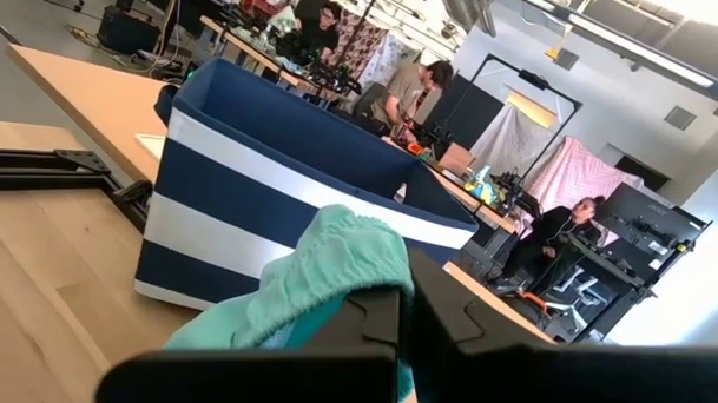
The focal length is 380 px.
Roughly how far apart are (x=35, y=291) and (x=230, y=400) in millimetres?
518

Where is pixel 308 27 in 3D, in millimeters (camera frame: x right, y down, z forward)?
(-482, -1648, 3620)

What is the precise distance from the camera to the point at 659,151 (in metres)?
4.466

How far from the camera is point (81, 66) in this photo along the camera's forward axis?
3.042ft

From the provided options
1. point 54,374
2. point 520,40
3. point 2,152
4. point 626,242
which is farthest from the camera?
point 520,40

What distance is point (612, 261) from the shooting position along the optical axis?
2646 mm

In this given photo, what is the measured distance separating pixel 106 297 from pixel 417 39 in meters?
4.973

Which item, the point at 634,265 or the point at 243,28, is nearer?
the point at 634,265

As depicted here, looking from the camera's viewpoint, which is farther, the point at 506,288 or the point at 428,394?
the point at 506,288

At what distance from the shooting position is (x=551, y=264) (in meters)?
2.943

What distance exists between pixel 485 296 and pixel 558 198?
10.897ft

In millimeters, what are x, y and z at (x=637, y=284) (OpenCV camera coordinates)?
(1898, 568, 2581)

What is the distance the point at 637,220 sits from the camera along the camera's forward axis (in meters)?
2.391

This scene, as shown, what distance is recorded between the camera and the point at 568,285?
2988 mm

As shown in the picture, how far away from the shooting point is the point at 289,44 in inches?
139.15

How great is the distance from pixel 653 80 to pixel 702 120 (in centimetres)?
68.0

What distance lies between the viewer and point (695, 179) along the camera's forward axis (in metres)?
4.054

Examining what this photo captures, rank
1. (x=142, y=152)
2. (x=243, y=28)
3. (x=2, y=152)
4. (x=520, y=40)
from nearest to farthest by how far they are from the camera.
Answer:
(x=2, y=152), (x=142, y=152), (x=243, y=28), (x=520, y=40)

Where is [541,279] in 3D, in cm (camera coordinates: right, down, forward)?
(143.8, 61.8, 299.2)

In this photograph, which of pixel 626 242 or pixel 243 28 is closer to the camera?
pixel 626 242

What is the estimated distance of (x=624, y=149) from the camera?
4.595m

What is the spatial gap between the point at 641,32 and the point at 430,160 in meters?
2.656

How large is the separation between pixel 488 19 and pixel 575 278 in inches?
130.68
